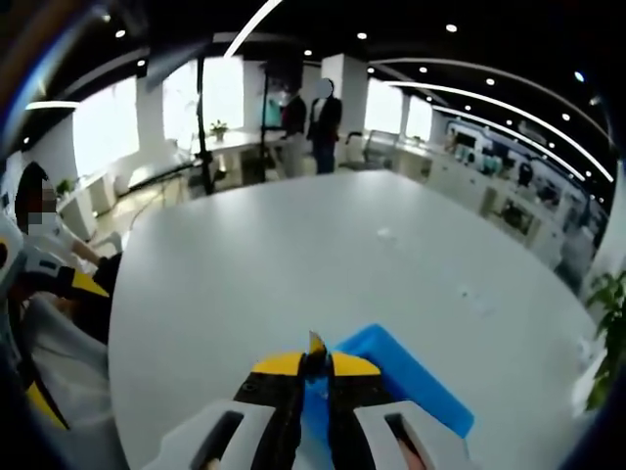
(1) Could you estimate how far point column 353, row 209 is from the camera? Answer in a sentence.
Solution: It's roughly 56.3 cm from the lens.
(2) in the picture how much farther away point column 473, row 158 is than point column 479, row 243
Answer in a sentence.
Solution: Depth difference is 283.8 cm.
(3) How far does the camera sit from point column 306, row 93? Answer in a sentence.
Solution: Point column 306, row 93 sits about 324.5 cm away.
